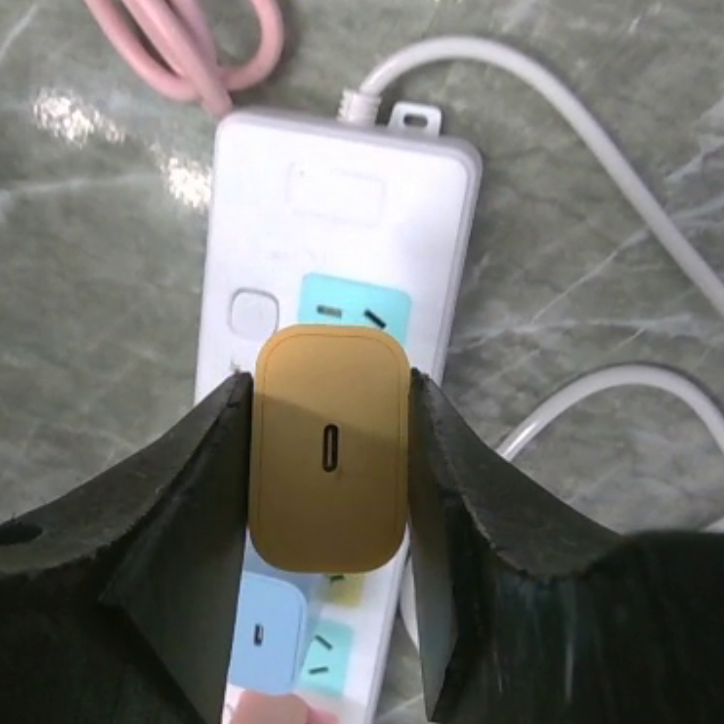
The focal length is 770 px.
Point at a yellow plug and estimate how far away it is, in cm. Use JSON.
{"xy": [330, 383], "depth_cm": 13.4}
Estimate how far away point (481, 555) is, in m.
0.07
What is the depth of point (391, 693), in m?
0.31
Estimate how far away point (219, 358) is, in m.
0.25
